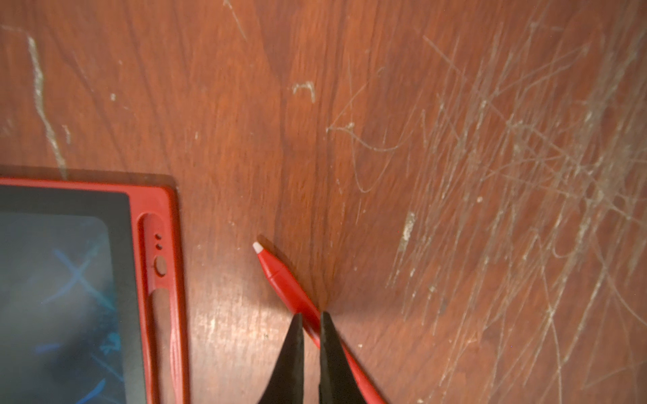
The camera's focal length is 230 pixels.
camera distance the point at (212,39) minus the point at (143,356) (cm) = -2
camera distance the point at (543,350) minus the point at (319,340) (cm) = 3
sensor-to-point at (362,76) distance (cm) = 8
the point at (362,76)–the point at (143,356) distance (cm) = 14
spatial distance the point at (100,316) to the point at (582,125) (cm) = 21
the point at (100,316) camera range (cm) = 10
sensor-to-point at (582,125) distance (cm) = 9
